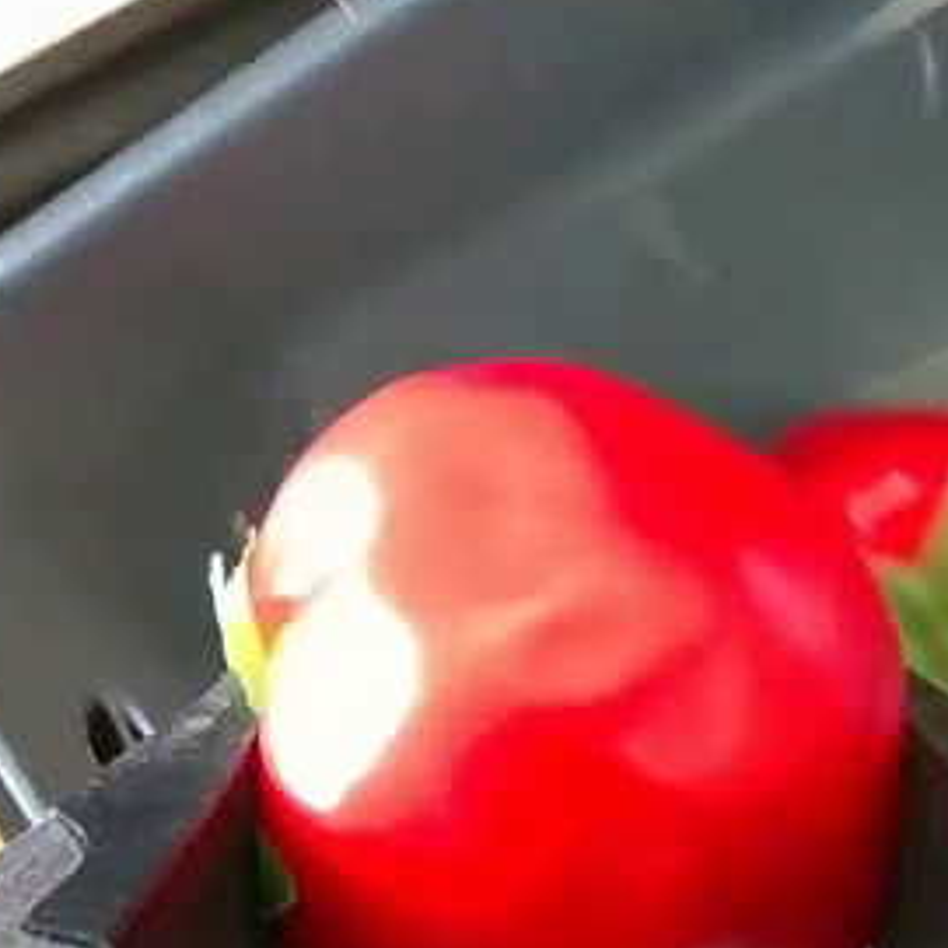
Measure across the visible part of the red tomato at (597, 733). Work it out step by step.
Real span ≈ 4.7 cm
Edges: (260, 802), (902, 672)
Span in the image = √((902 − 260)² + (802 − 672)²) = 655 px
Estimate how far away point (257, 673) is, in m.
0.088
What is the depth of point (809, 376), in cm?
19.6
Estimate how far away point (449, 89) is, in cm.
14.8
